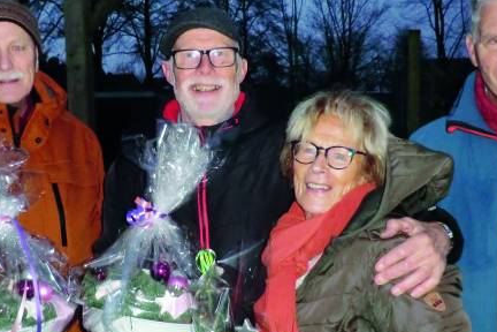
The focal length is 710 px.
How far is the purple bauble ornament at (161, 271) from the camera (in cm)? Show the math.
Endpoints: (160, 260), (160, 281)
Real size ~ 6.7 cm
Size in pixels = 281 - 260 = 21 px
Distance = focal length * real size / size in pixels = 710 * 6.7 / 21 = 226.5 cm
